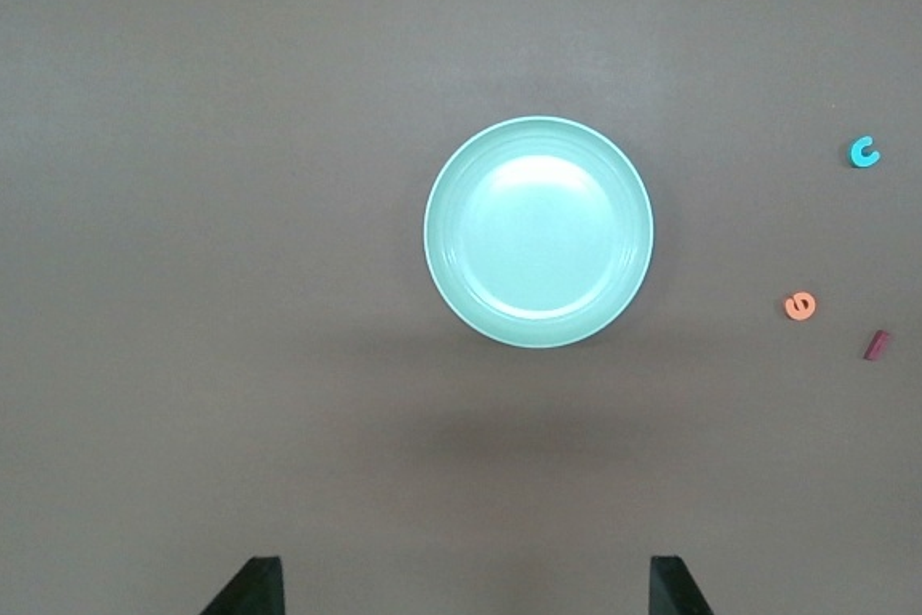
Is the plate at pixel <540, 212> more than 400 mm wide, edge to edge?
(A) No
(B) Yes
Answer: (A)
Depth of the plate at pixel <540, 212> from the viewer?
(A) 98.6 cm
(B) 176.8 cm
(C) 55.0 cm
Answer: (C)
